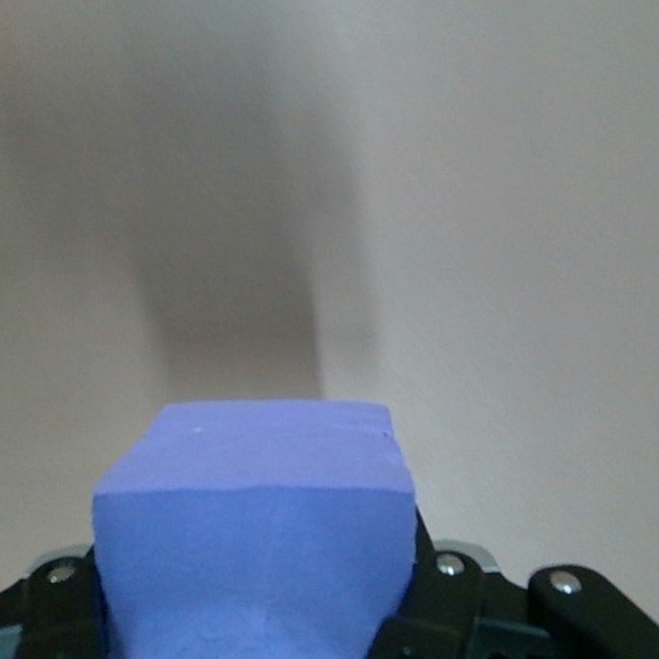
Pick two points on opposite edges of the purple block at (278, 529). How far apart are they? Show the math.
Real size ~ 5.9 cm
Edges: (94, 529), (414, 529)
Size in the image = 414 - 94 = 320 px
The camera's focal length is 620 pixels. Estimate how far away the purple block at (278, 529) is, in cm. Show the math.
Distance from the camera = focal length * real size / size in the image = 620 * 5.9 / 320 = 11.4 cm
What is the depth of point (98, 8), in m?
0.25
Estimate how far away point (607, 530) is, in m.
0.27
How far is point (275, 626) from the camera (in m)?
0.11
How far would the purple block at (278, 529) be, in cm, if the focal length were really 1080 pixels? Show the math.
Distance from the camera = focal length * real size / size in the image = 1080 * 5.9 / 320 = 19.9 cm
